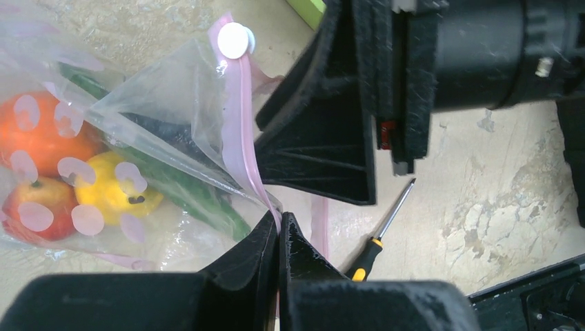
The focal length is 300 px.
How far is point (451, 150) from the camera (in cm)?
41.9
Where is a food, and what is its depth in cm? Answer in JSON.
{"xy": [37, 132], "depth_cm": 25.2}
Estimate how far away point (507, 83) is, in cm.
11.9
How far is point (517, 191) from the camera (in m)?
0.455
